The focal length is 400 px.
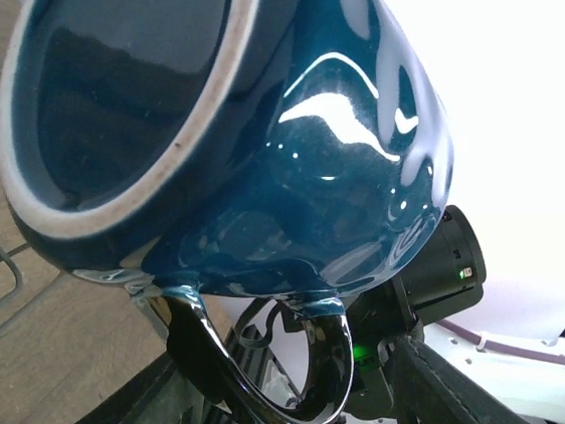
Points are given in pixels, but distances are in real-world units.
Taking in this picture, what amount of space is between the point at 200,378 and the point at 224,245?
0.095 ft

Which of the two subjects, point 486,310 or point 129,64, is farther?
point 486,310

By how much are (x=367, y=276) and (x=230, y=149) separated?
0.06 meters

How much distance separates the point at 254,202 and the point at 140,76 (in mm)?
30

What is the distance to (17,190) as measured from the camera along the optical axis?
7.3 cm

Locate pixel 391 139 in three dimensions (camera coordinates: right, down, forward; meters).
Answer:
(0.021, -0.014, 0.074)

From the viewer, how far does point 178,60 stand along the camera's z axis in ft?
0.20

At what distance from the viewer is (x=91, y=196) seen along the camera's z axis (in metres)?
0.07

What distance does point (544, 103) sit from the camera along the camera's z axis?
0.55 metres

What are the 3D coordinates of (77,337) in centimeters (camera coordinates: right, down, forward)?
(-18.9, 11.6, 36.4)

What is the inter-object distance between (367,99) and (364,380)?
0.792ft

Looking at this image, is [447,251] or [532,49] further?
[532,49]

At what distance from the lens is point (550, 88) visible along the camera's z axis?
0.54m

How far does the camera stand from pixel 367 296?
267 mm

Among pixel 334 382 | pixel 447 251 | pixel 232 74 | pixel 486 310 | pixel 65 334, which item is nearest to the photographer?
pixel 232 74

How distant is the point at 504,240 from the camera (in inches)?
24.24

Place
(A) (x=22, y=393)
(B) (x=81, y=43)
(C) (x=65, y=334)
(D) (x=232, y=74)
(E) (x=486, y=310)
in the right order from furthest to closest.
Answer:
(E) (x=486, y=310) > (C) (x=65, y=334) > (A) (x=22, y=393) > (B) (x=81, y=43) > (D) (x=232, y=74)

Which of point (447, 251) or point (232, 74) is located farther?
point (447, 251)

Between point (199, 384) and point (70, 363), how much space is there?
339mm

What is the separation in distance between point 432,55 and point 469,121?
11.0 cm

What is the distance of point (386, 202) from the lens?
3.16 inches

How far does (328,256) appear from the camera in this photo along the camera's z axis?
0.08 metres

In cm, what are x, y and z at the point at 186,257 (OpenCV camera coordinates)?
(-1.5, 0.7, 6.3)
